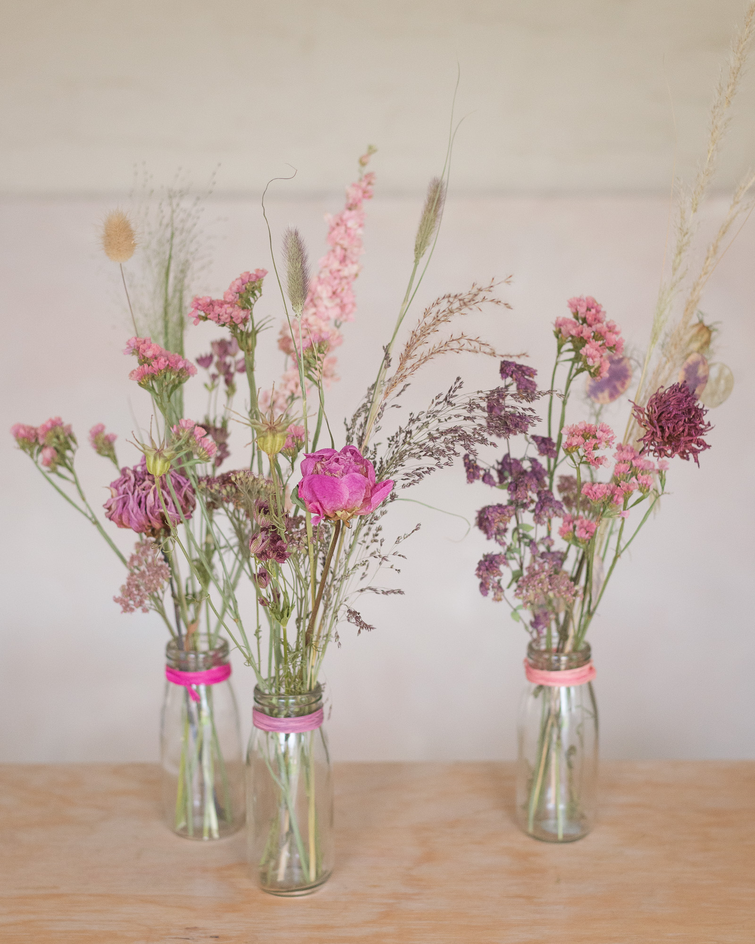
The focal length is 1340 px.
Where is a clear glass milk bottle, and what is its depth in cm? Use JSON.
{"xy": [289, 794], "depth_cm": 96.2}
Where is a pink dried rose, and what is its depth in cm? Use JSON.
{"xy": [339, 484], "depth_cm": 84.5}
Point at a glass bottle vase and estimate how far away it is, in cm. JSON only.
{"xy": [557, 751], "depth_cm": 102.9}
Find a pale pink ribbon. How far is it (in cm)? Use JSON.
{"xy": [559, 676], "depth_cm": 101.6}
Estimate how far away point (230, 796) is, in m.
1.064
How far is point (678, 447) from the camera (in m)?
0.908
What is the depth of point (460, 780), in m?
1.142
